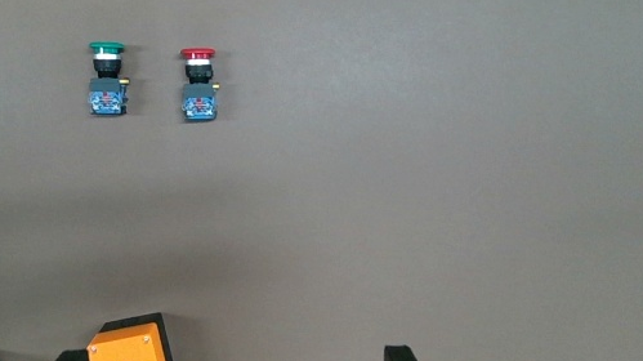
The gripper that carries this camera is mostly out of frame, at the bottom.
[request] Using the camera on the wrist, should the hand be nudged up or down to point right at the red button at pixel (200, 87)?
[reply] Up
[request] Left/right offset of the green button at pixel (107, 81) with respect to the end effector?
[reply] 163 millimetres left
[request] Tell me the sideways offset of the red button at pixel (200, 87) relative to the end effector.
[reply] 62 millimetres left
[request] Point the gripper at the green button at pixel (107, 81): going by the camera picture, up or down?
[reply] Up
